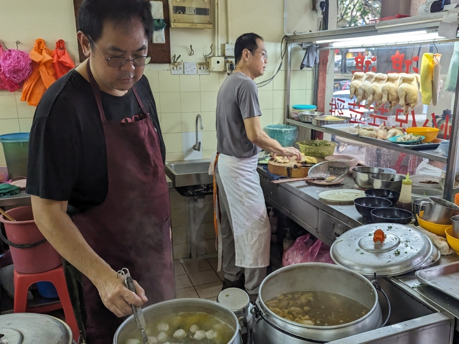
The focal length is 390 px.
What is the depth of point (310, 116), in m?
4.00
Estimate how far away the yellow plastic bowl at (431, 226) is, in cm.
200.2
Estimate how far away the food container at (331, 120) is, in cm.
372.9
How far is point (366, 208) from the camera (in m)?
2.41
